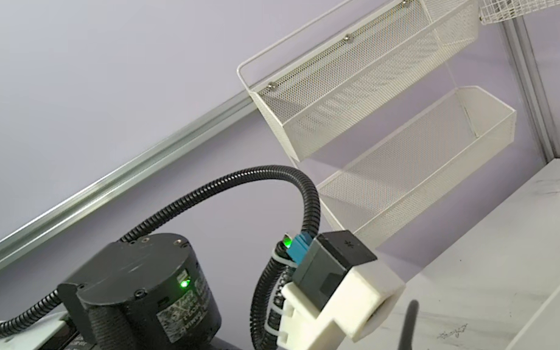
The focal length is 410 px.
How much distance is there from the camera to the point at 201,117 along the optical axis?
2.139ft

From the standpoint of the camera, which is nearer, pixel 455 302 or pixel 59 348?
pixel 59 348

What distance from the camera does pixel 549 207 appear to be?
0.62m

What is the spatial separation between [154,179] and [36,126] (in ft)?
0.47

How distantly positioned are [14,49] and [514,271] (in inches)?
28.40

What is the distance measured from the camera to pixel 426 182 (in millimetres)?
566

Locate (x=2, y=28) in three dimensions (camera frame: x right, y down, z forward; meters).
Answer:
(-0.316, -0.158, 0.621)

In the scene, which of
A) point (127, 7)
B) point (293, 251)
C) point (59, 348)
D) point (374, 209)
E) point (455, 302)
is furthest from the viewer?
point (374, 209)

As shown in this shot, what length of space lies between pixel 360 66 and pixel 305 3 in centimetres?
11.7

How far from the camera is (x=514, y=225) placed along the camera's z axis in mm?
642

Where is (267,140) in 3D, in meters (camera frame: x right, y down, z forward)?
(-0.012, -0.049, 0.685)

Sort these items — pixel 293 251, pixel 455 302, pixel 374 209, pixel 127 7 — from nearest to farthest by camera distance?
pixel 293 251, pixel 455 302, pixel 127 7, pixel 374 209

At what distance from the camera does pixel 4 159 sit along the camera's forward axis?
63.9 cm

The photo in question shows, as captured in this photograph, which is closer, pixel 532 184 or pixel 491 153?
pixel 491 153

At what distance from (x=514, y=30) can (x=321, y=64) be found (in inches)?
15.19

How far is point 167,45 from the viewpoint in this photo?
2.125 feet

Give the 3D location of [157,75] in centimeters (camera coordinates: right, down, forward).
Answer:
(-15.7, -12.4, 65.1)

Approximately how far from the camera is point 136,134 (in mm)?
657

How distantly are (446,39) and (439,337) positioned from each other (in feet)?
1.33

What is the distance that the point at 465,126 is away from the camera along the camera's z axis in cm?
70.6

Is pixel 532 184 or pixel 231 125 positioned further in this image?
pixel 532 184

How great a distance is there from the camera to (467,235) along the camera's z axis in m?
0.71

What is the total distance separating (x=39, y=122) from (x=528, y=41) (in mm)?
787
